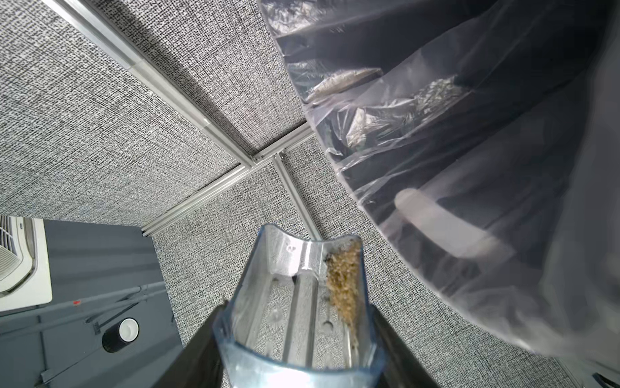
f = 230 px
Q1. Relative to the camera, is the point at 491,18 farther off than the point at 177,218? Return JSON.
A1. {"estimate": false}

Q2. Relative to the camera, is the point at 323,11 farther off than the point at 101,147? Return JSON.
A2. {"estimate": false}

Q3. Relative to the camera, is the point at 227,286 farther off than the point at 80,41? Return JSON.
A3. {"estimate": true}

